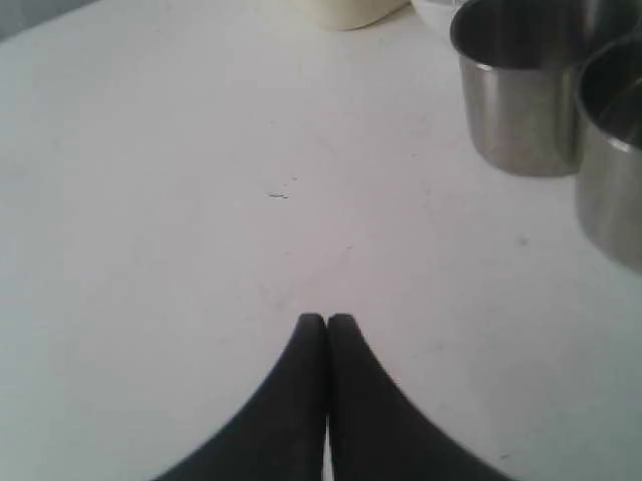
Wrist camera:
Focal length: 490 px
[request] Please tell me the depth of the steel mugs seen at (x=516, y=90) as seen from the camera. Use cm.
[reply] ~21.7 cm.
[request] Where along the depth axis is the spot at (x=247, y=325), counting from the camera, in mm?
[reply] ~252 mm.
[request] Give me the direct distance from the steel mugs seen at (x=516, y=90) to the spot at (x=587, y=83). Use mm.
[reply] ~27 mm.
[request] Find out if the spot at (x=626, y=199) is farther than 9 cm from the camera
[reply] Yes.
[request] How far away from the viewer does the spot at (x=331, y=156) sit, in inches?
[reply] ~12.3 in.
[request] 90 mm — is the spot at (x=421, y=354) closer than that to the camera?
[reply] No.
